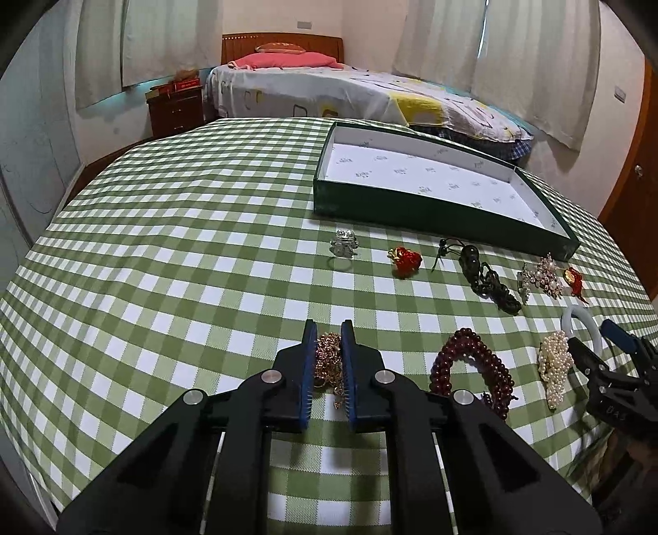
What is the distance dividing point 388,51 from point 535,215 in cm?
240.9

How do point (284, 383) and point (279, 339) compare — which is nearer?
point (284, 383)

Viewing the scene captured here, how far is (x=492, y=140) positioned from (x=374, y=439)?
124.7cm

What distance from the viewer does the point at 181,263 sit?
0.553 ft

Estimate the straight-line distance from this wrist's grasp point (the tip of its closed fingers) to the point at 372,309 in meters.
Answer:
0.039

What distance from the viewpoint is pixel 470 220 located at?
20.1cm

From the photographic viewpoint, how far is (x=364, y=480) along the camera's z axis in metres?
0.085

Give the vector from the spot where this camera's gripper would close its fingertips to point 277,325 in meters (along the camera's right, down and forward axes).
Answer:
(-0.030, 0.001, 0.013)

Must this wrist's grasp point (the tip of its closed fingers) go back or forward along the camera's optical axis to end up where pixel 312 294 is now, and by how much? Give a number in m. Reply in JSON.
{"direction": "forward", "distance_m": 0.031}

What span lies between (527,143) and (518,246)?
1.517 metres

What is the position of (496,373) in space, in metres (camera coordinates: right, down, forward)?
(0.101, 0.066, 0.119)

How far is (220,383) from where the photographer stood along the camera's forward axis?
114mm

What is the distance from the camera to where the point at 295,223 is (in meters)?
0.211

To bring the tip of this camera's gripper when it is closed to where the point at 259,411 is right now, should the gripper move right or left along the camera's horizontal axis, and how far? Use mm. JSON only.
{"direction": "left", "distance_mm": 19}

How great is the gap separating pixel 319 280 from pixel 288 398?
10.7cm

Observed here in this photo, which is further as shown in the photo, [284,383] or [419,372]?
[419,372]

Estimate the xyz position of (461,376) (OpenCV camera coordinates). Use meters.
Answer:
(0.079, 0.066, 0.126)

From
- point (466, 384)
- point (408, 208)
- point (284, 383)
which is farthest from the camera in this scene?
point (408, 208)

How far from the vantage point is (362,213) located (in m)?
0.213

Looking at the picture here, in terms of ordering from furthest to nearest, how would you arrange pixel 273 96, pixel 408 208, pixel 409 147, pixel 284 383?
pixel 273 96 → pixel 409 147 → pixel 408 208 → pixel 284 383

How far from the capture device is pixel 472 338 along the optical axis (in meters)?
0.139

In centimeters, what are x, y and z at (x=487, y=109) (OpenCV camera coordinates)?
(98.9, -97.3, 112.4)

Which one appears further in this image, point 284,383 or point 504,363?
point 504,363

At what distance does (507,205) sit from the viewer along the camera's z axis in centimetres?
28.6

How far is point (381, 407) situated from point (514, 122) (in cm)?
188.1

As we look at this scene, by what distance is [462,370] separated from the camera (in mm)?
129

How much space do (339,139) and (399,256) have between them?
26.0 centimetres
